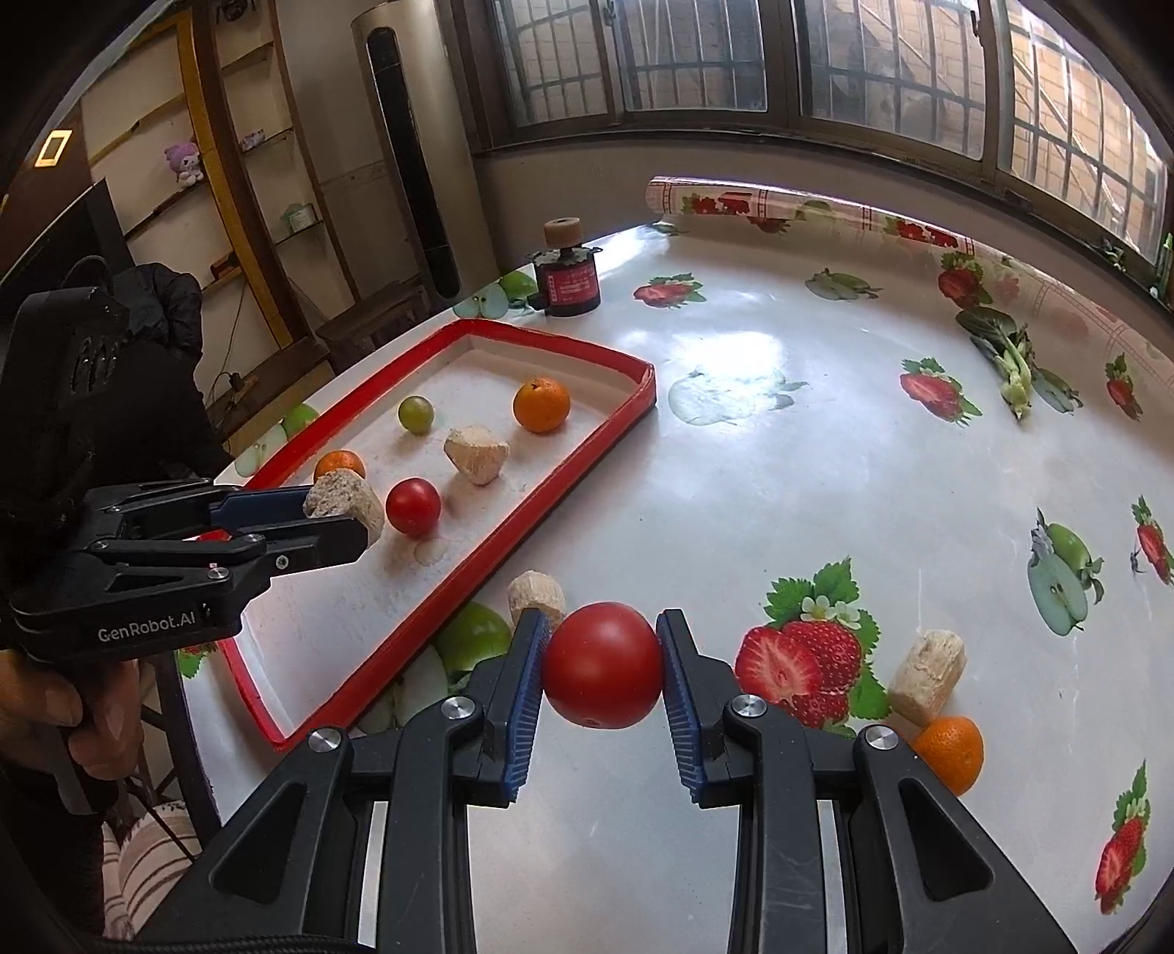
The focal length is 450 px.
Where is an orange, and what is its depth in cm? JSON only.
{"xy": [540, 402], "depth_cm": 26.5}
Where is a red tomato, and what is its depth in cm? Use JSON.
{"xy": [601, 664], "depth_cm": 9.5}
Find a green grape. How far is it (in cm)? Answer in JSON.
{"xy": [417, 415], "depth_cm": 29.0}
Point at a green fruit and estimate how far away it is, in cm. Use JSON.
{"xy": [475, 634], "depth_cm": 20.0}
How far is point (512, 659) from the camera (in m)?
0.09
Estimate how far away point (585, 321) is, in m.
0.39
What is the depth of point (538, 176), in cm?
148.3
